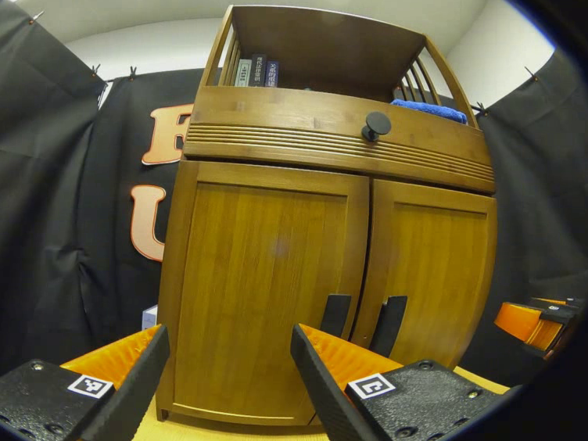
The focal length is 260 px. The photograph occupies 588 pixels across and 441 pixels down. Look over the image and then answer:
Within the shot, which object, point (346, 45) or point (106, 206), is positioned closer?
point (346, 45)

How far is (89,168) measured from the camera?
0.721 meters

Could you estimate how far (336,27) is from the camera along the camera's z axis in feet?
1.581

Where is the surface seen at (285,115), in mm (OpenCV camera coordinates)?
(-6, -167, 326)

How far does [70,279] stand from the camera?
2.046 ft

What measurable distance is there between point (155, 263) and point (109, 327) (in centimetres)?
41.1

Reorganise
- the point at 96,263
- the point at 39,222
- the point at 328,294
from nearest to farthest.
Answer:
the point at 328,294 < the point at 39,222 < the point at 96,263

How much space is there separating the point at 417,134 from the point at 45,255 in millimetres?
1099

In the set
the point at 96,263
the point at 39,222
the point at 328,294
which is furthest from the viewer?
the point at 96,263

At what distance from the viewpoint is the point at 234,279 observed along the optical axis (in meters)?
0.305

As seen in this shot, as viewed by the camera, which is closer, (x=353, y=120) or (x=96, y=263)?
(x=353, y=120)

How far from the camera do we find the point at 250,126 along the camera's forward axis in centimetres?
31.8

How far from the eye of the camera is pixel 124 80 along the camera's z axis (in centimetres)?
80.4

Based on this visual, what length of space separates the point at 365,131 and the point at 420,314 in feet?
0.979

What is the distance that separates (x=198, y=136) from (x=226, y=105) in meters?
0.070

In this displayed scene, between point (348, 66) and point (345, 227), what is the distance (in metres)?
0.638

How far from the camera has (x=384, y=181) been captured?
0.320m

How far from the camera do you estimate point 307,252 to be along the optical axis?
1.030 feet

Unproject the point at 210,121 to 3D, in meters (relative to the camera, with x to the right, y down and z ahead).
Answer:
(-0.112, -0.159, 0.312)

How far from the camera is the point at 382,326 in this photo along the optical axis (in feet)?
0.935

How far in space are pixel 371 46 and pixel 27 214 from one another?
4.106ft

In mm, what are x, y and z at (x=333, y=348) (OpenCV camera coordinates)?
(26, 80, 122)
